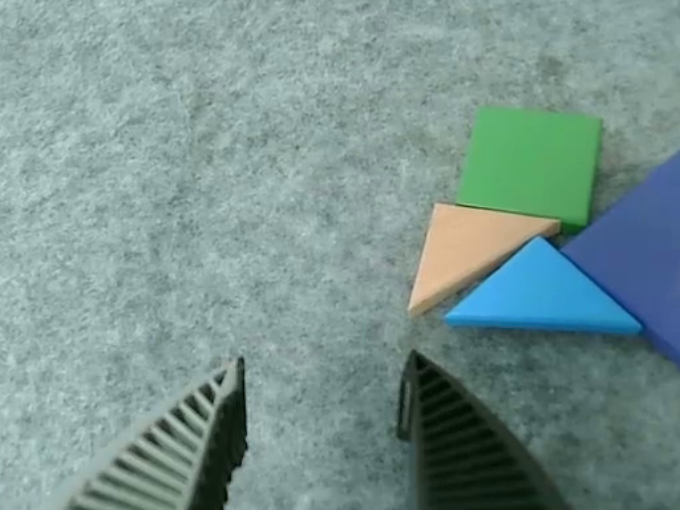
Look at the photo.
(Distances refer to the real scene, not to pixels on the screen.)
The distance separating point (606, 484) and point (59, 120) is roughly 21.1 cm.
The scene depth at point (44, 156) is 21.6 cm.
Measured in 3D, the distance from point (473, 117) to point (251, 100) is 7.5 cm.
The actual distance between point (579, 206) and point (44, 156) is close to 18.1 cm.
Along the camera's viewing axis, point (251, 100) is 20.7 cm out.
